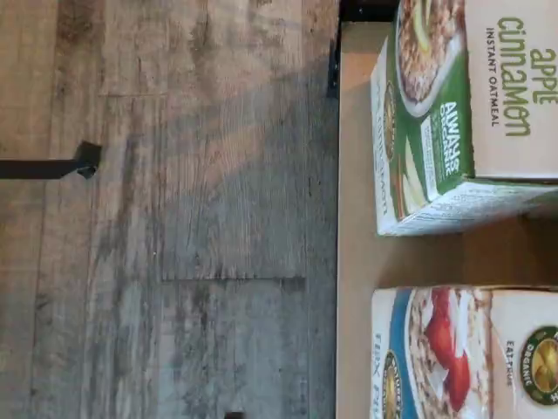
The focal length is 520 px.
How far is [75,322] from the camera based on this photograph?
481mm

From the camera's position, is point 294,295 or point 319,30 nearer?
point 294,295

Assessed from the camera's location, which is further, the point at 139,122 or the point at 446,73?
the point at 139,122

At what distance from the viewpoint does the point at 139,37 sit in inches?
20.57

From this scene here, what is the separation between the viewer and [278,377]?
0.464 meters

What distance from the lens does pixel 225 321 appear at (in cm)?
47.3

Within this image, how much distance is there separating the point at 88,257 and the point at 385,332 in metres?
0.298

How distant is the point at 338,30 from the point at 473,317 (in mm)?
282

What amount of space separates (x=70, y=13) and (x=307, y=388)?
1.415 ft

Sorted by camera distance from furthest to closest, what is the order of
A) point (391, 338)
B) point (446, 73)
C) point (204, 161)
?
point (204, 161) → point (391, 338) → point (446, 73)

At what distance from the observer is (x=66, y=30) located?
529 millimetres

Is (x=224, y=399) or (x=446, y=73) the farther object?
(x=224, y=399)

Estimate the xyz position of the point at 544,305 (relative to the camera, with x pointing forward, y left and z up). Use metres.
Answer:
(0.195, -0.095, -0.032)

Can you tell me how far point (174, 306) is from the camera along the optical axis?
1.566ft

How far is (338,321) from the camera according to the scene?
1.298ft

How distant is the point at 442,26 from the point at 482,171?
67 millimetres

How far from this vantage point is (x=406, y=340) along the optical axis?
0.280 meters

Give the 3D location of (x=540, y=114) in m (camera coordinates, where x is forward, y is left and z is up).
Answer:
(0.203, -0.097, 0.040)

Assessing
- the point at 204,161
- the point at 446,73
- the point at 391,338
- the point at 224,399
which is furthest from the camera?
the point at 204,161

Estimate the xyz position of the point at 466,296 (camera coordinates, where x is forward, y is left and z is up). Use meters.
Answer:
(0.204, -0.070, -0.030)

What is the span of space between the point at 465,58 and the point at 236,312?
32.6cm

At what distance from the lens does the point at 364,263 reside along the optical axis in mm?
398

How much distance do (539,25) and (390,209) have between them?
150 millimetres
